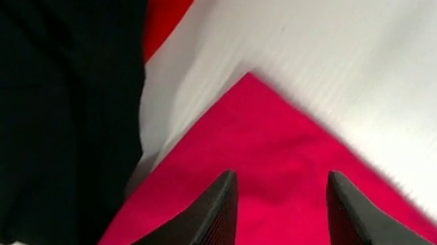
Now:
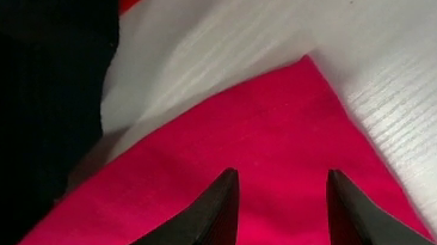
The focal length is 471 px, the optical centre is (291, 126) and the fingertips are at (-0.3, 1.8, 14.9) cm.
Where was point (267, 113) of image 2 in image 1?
[238, 118]
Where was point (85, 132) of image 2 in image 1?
[131, 151]
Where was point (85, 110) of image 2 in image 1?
[130, 133]
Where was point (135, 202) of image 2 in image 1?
[163, 210]
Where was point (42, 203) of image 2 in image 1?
[110, 213]
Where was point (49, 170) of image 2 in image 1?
[112, 184]
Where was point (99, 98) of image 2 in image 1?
[138, 129]
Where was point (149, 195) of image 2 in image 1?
[172, 203]
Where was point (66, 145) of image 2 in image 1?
[121, 162]
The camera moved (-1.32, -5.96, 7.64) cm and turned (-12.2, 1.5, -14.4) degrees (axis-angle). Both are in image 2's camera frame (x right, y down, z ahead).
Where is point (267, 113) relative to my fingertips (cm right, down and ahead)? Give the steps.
In image 1: (238, 118)
Lens distortion: small
Corrected for the turn = (238, 118) rotated by (12.2, -1.5, 14.4) degrees = (240, 1)
Parallax in y = 1 - 113 = -112 px
Pixels from centre = 1 - 126 = -125 px
Depth = (focal length · move down - pixels from centre · move ahead) / parallax = (471 · (-5.96) - (-125) · 7.64) / (-112) = (-2807.16 - (-955)) / (-112) = -1852.16 / (-112) = 16.5 cm
Right of the camera = (x - centre x) · depth / focal length = (267 - 291) · 16.5 / 471 = -0.8 cm
Down from the camera = (y - centre y) · depth / focal length = (113 - 126) · 16.5 / 471 = -0.5 cm
Offset = (right, down, depth) - fingertips = (-0.8, -0.5, 16.5) - (-0.3, 1.8, 14.9) = (-0.5, -2.3, 1.6) cm
Between the fingers? no
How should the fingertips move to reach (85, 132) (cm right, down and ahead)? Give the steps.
In image 1: (131, 151)
Lens distortion: small
Corrected for the turn = (131, 151) rotated by (12.2, -1.5, 14.4) degrees = (125, 7)
Parallax in y = 7 - 132 = -125 px
Pixels from centre = 7 - 126 = -119 px
Depth = (focal length · move down - pixels from centre · move ahead) / parallax = (471 · (-5.96) - (-119) · 7.64) / (-125) = (-2807.16 - (-909.16)) / (-125) = -1898 / (-125) = 15.2 cm
Right of the camera = (x - centre x) · depth / focal length = (85 - 291) · 15.2 / 471 = -6.6 cm
Down from the camera = (y - centre y) · depth / focal length = (132 - 126) · 15.2 / 471 = 0.2 cm
Offset = (right, down, depth) - fingertips = (-6.6, 0.2, 15.2) - (-0.3, 1.8, 14.9) = (-6.3, -1.6, 0.3) cm
Between the fingers? no
